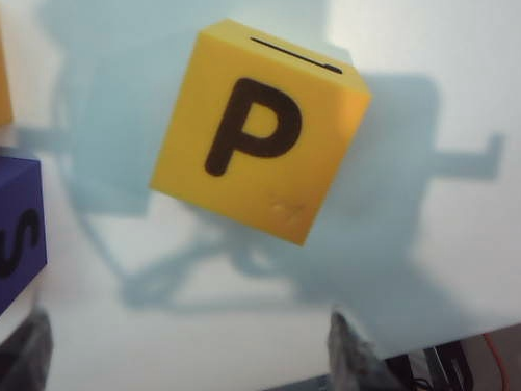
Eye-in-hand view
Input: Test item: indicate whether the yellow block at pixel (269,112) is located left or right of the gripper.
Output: right
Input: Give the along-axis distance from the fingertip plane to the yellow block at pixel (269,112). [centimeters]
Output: 5.5
